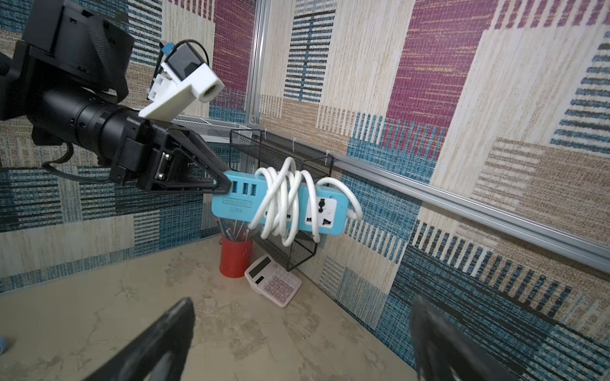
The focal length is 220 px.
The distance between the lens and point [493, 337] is 17 inches.
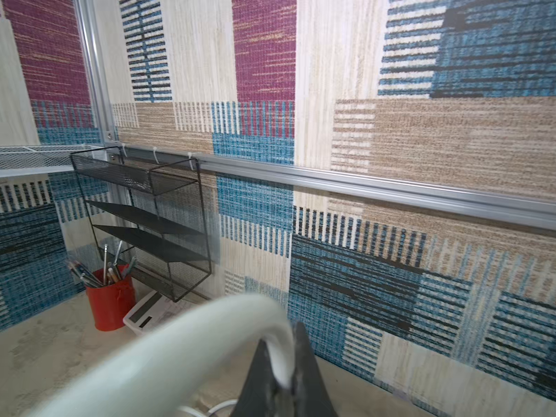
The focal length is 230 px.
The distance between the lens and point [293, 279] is 22 inches.
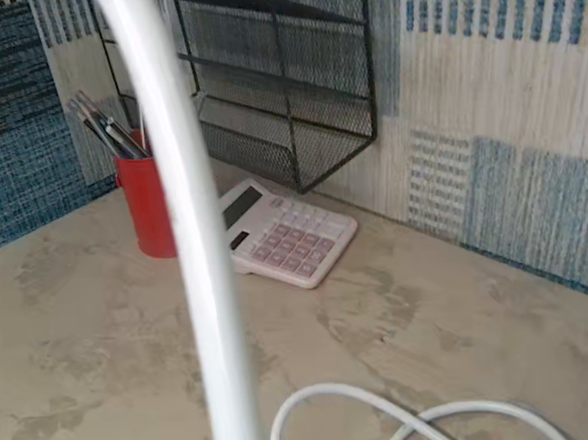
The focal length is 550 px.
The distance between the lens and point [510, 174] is 21 inches.
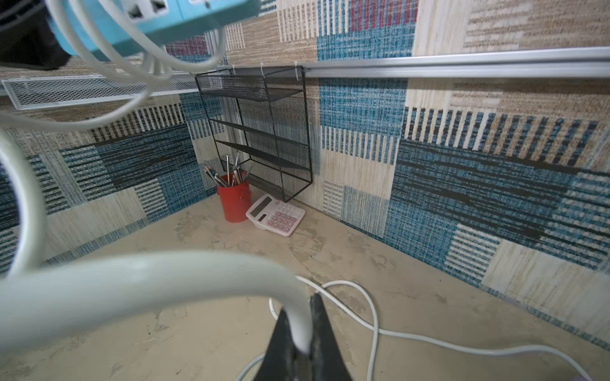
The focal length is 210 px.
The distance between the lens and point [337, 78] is 20 inches.
